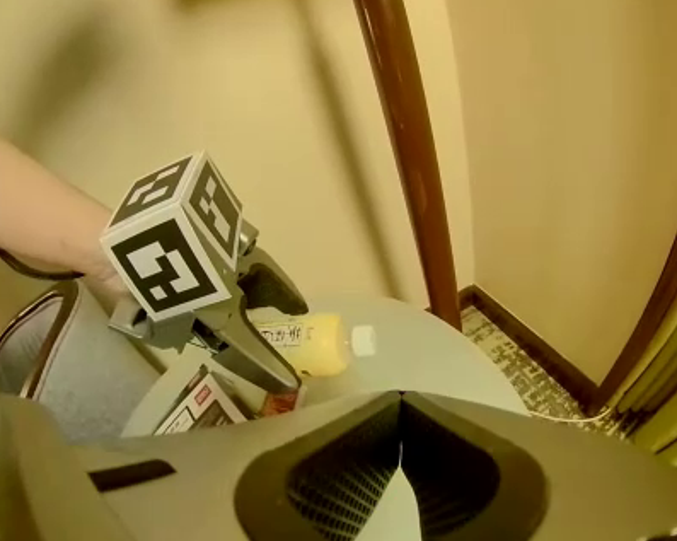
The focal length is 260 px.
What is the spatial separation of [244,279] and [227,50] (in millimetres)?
507

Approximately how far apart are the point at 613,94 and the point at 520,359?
778mm

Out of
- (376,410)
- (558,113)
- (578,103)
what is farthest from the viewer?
(558,113)

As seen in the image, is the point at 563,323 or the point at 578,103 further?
the point at 563,323

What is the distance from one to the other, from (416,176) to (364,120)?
0.306m

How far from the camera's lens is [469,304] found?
94.4 centimetres

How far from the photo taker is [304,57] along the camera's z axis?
46.8cm

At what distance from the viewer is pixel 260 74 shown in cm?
47.0

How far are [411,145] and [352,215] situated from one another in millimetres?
355

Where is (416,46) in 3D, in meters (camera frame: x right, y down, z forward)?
(0.165, -0.554, 0.487)

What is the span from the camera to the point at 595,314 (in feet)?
1.303

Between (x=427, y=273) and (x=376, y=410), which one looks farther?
(x=427, y=273)

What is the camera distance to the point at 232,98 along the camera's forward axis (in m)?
0.483

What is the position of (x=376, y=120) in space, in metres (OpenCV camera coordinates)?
(0.079, -0.367, 0.566)

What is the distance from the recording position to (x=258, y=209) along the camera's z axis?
0.616 meters

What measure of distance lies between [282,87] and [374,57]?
0.967ft

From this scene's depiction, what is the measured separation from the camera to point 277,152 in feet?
1.844

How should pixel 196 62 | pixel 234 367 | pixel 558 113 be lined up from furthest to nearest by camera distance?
1. pixel 196 62
2. pixel 558 113
3. pixel 234 367

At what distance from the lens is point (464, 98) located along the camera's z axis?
552mm

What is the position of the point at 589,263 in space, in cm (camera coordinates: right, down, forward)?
(52.2, -1.0, 38.1)

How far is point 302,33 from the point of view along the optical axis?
17.33 inches

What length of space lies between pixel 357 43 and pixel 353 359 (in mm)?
639

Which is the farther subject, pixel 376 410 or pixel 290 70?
pixel 290 70
